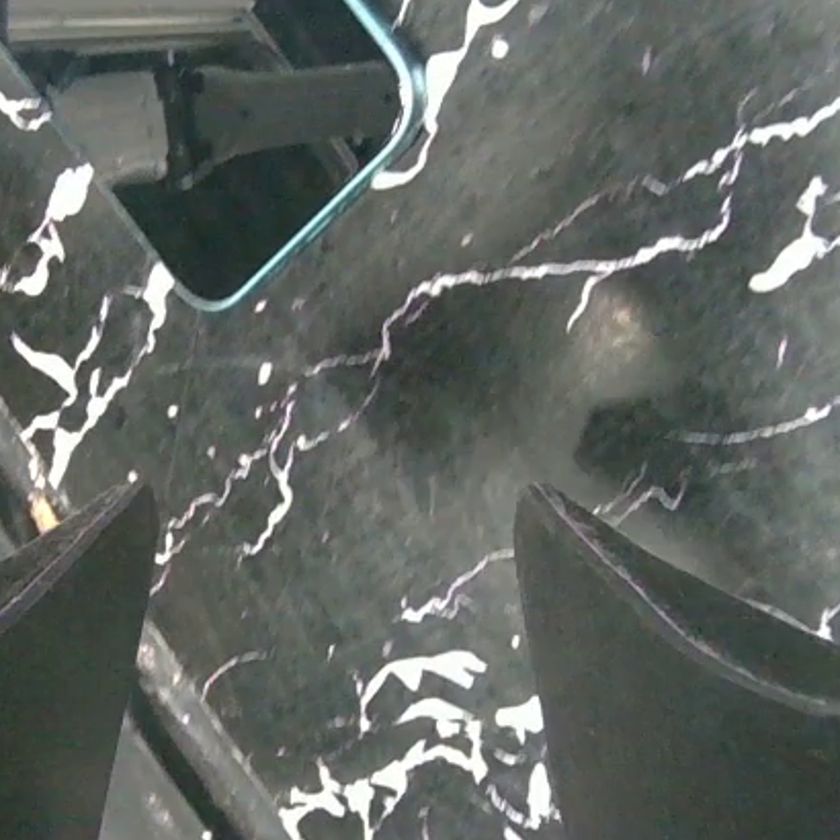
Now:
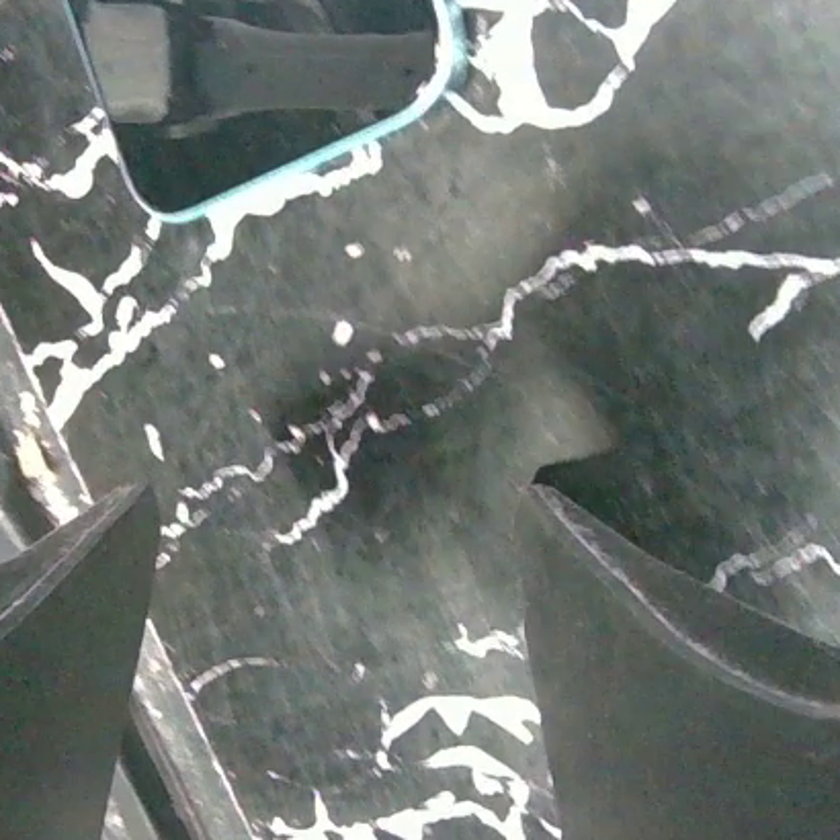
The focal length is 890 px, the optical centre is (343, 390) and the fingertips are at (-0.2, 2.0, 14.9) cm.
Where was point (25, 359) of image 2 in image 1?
[22, 433]
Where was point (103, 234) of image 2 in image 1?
[66, 320]
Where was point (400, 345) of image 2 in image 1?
[308, 377]
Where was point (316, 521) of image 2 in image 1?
[273, 531]
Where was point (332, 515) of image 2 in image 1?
[285, 523]
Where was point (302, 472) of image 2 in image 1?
[254, 492]
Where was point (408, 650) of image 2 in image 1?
[364, 627]
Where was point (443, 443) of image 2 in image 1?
[356, 452]
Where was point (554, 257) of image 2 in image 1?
[414, 288]
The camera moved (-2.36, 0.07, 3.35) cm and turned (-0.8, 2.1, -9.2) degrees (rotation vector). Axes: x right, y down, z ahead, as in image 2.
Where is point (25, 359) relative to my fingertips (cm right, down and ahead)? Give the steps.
In image 1: (22, 433)
Lens distortion: small
Corrected for the turn = (22, 433) rotated by (0.8, -2.1, 9.2) degrees = (-17, 366)
Disparity in x = -17 - 25 = -42 px
Pixels from centre = -17 - 343 = -360 px
Depth = (focal length * move right - pixels from centre * move ahead) / disparity = (890 * (-2.36) - (-360) * 3.35) / (-42) = (-2100.4 - (-1206)) / (-42) = -894.4 / (-42) = 21.3 cm
Right of the camera = (x - centre x) * depth / focal length = (25 - 343) * 21.3 / 890 = -7.6 cm
Down from the camera = (y - centre y) * depth / focal length = (359 - 390) * 21.3 / 890 = -0.7 cm
From the fingertips = (right, down, depth) - fingertips = (-7.6, -0.7, 21.3) - (-0.2, 2.0, 14.9) = (-7.4, -2.7, 6.4) cm
Between the fingers? no
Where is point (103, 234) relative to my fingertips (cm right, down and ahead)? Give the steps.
In image 1: (66, 320)
Lens distortion: small
Corrected for the turn = (66, 320) rotated by (0.8, -2.1, 9.2) degrees = (46, 260)
Disparity in x = 46 - 103 = -57 px
Pixels from centre = 46 - 343 = -297 px
Depth = (focal length * move right - pixels from centre * move ahead) / disparity = (890 * (-2.36) - (-297) * 3.35) / (-57) = (-2100.4 - (-994.95)) / (-57) = -1105.45 / (-57) = 19.4 cm
Right of the camera = (x - centre x) * depth / focal length = (103 - 343) * 19.4 / 890 = -5.2 cm
Down from the camera = (y - centre y) * depth / focal length = (234 - 390) * 19.4 / 890 = -3.4 cm
From the fingertips = (right, down, depth) - fingertips = (-5.2, -3.4, 19.4) - (-0.2, 2.0, 14.9) = (-5.0, -5.4, 4.5) cm
Between the fingers? no
